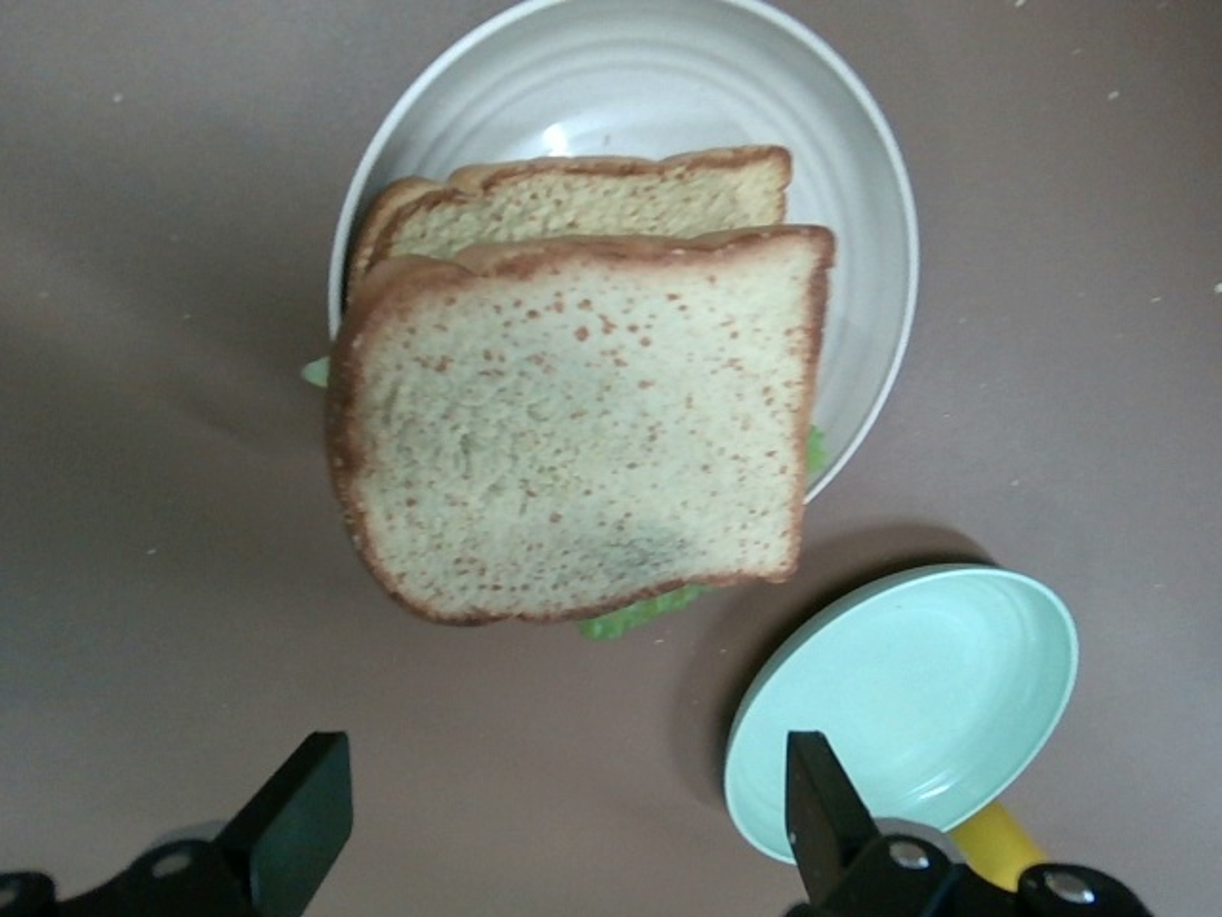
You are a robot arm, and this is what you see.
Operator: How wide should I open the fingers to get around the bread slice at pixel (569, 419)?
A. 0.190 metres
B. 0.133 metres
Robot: B
